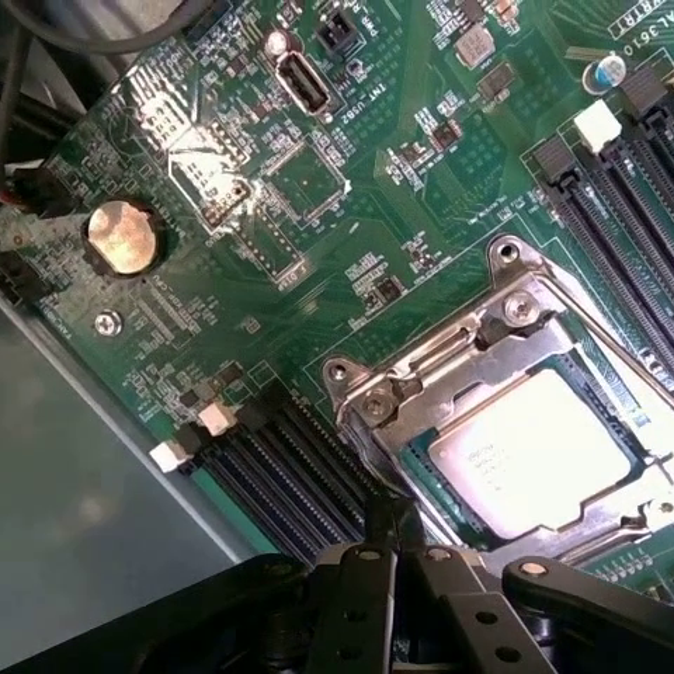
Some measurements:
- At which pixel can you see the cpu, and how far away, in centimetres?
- x=534, y=450, 14.9 centimetres
